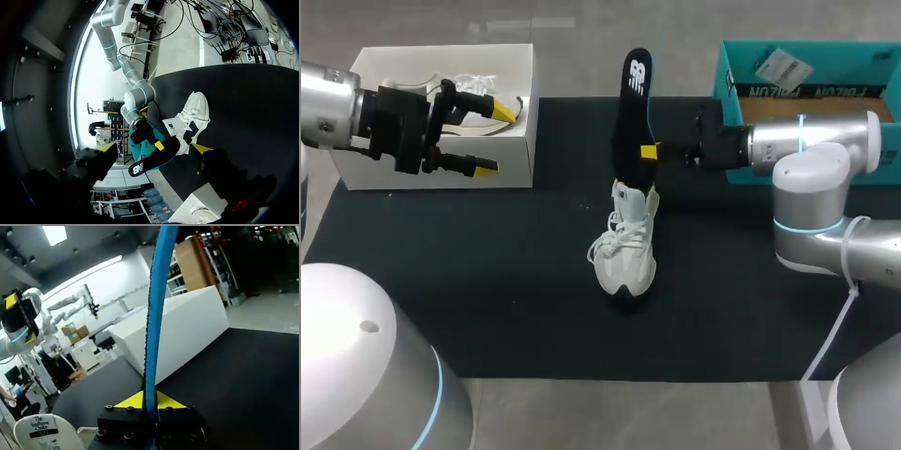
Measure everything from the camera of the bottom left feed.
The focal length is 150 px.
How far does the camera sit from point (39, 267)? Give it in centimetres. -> 327.6 centimetres
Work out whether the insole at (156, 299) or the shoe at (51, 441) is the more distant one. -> The shoe
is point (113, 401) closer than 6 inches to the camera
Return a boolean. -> False
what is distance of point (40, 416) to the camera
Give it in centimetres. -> 11.3 centimetres
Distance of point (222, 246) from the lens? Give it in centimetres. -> 262.0 centimetres
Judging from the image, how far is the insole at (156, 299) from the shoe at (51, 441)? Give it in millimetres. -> 180 millimetres
